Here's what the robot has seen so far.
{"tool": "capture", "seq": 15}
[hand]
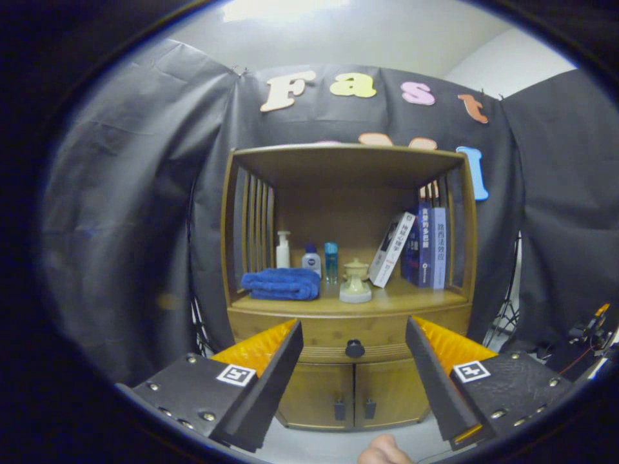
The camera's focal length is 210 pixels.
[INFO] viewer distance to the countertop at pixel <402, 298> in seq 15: 44.2 centimetres
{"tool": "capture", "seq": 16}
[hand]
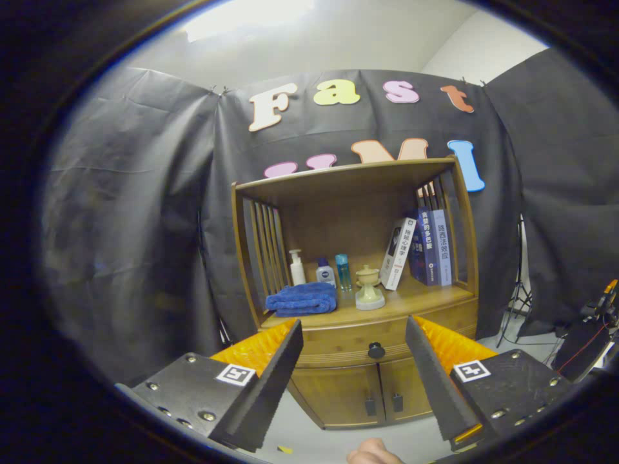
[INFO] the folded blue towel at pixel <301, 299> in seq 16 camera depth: 50.5 centimetres
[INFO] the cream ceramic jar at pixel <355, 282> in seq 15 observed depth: 46.4 centimetres
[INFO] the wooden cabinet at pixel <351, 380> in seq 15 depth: 36.0 centimetres
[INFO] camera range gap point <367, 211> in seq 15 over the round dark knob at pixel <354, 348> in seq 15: 39.5 centimetres
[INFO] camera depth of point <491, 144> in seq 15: 71.5 centimetres
